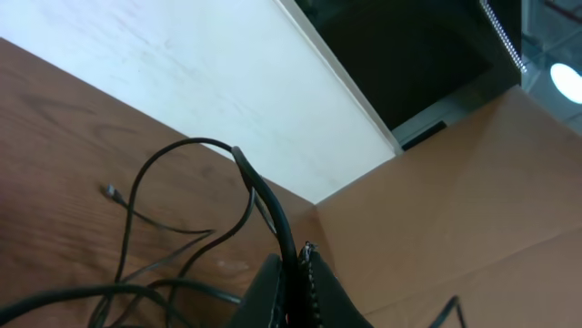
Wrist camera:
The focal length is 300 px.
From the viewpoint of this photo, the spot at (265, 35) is 568 mm away.
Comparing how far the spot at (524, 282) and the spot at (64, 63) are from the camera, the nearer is the spot at (64, 63).
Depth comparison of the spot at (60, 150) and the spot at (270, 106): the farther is the spot at (270, 106).
